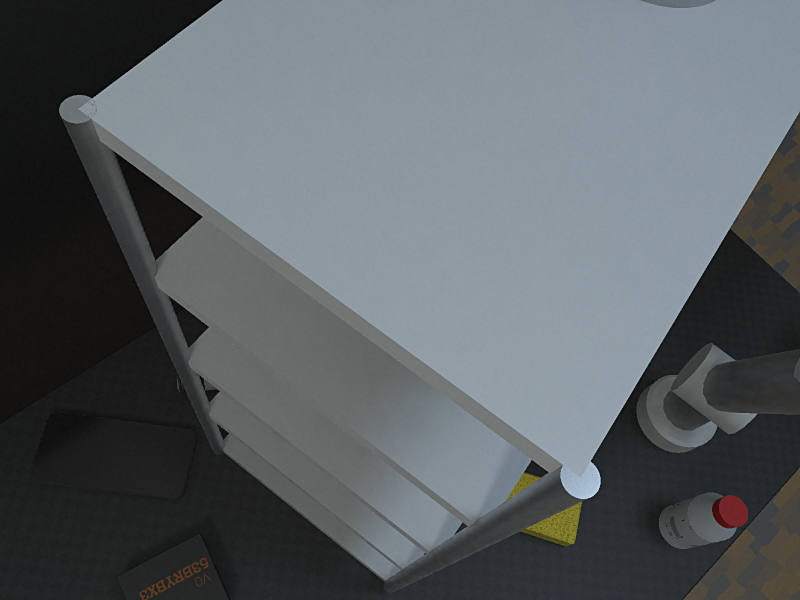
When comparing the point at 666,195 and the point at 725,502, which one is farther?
the point at 725,502

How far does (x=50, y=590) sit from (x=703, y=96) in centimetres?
70.8

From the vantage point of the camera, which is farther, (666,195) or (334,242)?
(666,195)

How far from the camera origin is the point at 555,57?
31.9 cm

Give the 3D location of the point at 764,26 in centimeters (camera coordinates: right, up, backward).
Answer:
(17.8, 13.4, -34.6)

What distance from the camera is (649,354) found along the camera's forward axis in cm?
26.0

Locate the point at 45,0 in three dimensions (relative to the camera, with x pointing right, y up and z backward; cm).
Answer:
(-26.6, 22.5, -53.2)

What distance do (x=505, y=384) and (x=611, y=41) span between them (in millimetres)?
180

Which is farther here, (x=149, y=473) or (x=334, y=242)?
(x=149, y=473)

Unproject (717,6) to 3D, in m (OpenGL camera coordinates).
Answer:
(0.156, 0.144, -0.348)

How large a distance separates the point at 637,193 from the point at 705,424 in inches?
23.99

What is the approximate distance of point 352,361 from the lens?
0.39m

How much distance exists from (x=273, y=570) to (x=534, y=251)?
0.56 metres

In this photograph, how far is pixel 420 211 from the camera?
27.4 centimetres

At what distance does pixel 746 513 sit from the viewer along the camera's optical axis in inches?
27.39

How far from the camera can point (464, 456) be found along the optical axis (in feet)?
1.22

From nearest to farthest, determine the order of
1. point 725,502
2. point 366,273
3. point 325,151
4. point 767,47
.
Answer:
point 366,273, point 325,151, point 767,47, point 725,502

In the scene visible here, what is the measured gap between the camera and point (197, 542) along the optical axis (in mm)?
696

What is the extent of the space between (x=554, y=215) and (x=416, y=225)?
5.6 cm

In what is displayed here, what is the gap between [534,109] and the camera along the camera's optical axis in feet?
1.00

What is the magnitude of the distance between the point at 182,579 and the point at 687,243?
58.9cm

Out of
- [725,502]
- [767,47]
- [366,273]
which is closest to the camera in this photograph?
[366,273]

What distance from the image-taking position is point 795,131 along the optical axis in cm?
205.2
